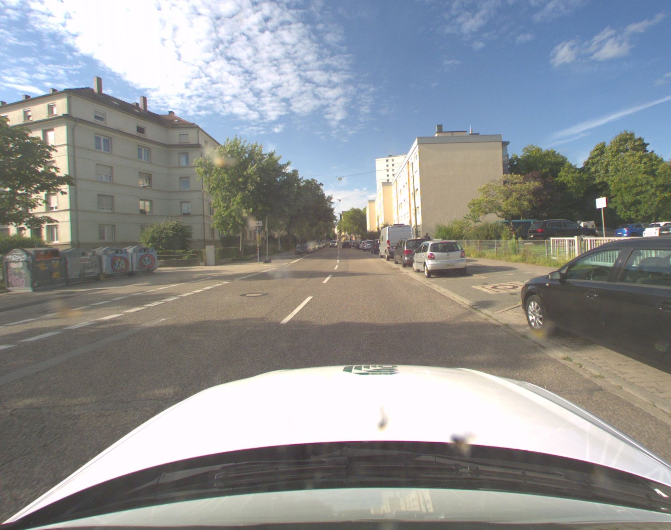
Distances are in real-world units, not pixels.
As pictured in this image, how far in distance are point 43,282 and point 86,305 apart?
7790mm

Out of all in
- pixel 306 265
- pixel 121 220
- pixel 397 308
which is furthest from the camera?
pixel 121 220

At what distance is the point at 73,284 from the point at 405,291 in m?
15.9

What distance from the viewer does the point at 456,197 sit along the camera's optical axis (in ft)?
152

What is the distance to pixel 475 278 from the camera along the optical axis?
1091cm

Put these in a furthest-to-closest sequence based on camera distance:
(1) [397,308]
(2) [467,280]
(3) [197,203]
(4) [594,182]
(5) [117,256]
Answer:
1. (4) [594,182]
2. (3) [197,203]
3. (5) [117,256]
4. (2) [467,280]
5. (1) [397,308]

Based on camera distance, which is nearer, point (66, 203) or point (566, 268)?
point (566, 268)

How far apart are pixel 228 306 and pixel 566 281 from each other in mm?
7123

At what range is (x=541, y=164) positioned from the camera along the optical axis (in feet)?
149

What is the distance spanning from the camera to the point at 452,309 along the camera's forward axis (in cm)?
712

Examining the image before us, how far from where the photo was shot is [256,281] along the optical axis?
13232 mm

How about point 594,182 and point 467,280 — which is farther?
point 594,182

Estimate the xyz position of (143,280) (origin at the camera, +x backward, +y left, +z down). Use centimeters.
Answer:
(-1724, 922, 67)

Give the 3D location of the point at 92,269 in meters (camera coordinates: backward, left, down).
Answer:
(-17.27, 11.60, 0.14)

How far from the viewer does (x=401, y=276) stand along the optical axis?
13.9 meters

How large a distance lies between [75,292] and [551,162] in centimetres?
5642

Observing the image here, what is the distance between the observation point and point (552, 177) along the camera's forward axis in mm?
42909

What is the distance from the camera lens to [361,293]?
955 cm

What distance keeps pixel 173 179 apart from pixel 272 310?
133 feet

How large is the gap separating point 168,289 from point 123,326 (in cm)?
545

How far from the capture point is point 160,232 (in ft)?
92.8

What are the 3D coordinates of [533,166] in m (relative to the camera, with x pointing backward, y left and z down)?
(-48.17, -31.01, -15.14)

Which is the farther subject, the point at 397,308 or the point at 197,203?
the point at 197,203
